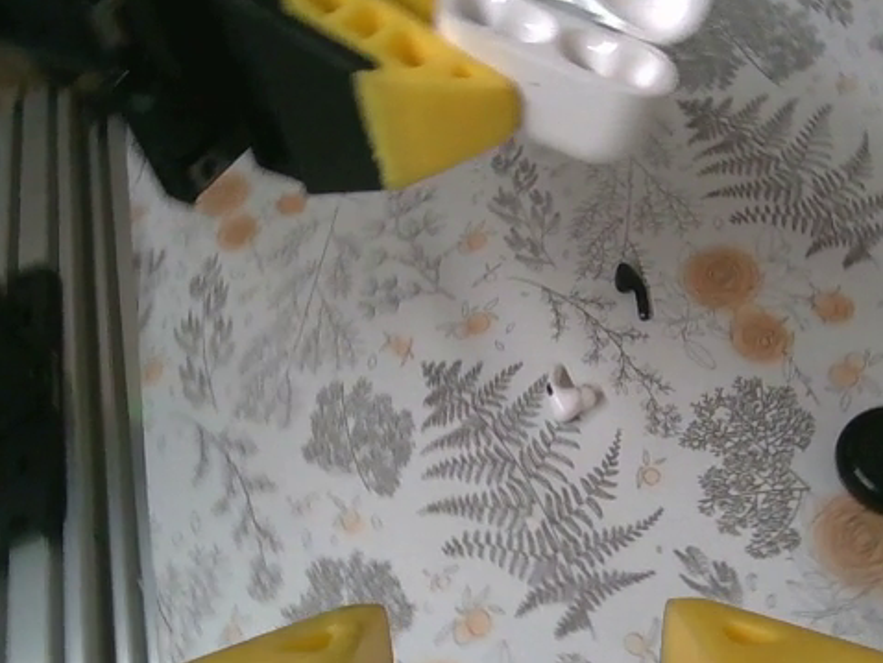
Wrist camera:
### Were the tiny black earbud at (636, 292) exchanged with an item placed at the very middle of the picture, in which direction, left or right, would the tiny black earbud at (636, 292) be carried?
left

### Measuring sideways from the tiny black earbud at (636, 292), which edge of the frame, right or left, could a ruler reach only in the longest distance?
left

